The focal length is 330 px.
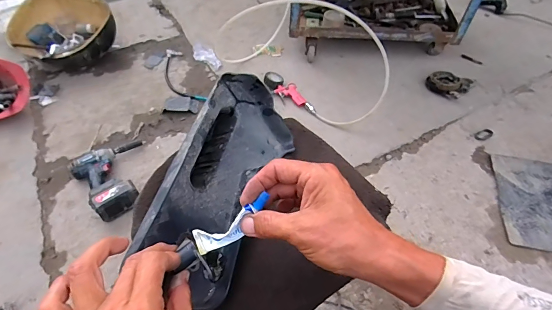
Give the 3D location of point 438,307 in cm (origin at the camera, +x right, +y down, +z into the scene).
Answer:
(12.6, 11.8, 25.8)

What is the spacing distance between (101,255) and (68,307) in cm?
4.3

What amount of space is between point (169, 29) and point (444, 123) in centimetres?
118.3

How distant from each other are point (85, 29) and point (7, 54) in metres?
0.324

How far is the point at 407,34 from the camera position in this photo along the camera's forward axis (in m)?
1.217

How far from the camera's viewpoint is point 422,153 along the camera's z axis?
3.443 feet

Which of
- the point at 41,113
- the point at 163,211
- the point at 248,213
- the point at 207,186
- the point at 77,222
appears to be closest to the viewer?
the point at 248,213

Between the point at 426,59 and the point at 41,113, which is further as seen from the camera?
the point at 426,59

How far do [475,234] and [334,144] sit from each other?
464mm

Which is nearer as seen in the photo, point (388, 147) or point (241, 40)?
point (388, 147)

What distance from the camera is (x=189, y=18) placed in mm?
1526

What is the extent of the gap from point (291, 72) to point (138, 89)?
22.95 inches

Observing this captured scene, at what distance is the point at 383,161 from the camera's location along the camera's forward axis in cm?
103.2

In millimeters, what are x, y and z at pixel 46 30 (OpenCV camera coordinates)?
(-926, -503, 1352)

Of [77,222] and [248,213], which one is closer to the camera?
[248,213]

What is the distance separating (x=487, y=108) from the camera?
1126 mm

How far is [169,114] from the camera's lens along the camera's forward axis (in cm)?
117.9

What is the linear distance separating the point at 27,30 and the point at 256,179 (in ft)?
4.844

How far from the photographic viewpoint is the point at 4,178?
996mm

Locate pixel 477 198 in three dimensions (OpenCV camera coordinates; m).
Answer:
(0.573, 0.125, 0.953)

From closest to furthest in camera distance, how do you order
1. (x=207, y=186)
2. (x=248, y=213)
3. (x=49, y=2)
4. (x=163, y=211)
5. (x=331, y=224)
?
(x=331, y=224), (x=248, y=213), (x=163, y=211), (x=207, y=186), (x=49, y=2)

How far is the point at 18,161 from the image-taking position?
1.034 metres

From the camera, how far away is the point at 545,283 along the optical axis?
81.4 centimetres
